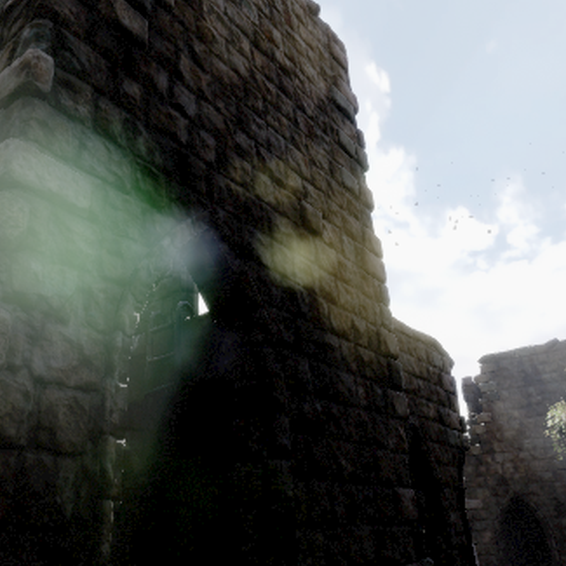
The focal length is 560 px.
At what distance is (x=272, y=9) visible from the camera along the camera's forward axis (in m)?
8.20

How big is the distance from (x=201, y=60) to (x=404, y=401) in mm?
5183

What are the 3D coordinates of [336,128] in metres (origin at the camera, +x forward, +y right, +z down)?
(8.97, 0.86, -2.54)

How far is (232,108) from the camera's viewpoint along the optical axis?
6.34 meters

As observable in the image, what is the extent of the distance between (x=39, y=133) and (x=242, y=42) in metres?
3.96

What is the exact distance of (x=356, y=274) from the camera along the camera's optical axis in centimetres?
789

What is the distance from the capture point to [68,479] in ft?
11.1

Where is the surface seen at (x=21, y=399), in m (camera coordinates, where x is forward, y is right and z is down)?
(3.27, -1.56, 0.68)

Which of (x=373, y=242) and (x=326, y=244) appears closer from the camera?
(x=326, y=244)

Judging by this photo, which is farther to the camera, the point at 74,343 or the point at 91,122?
the point at 91,122

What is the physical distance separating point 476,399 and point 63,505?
28953mm

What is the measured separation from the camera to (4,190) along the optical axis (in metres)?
3.61

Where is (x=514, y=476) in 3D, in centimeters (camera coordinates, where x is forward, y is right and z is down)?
(2375, 933, 773)

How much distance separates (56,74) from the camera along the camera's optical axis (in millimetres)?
4197

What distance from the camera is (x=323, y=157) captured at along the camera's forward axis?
8136 mm

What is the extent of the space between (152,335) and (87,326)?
5.08 meters

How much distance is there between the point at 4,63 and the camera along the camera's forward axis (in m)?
4.38

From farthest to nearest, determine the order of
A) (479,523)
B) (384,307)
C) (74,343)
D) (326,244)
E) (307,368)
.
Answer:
(479,523), (384,307), (326,244), (307,368), (74,343)

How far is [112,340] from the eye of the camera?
3904mm

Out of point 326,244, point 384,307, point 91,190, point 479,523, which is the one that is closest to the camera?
point 91,190

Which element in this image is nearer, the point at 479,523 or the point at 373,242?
the point at 373,242

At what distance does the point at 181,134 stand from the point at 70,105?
1.32 metres

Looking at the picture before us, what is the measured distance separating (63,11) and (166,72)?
120 cm
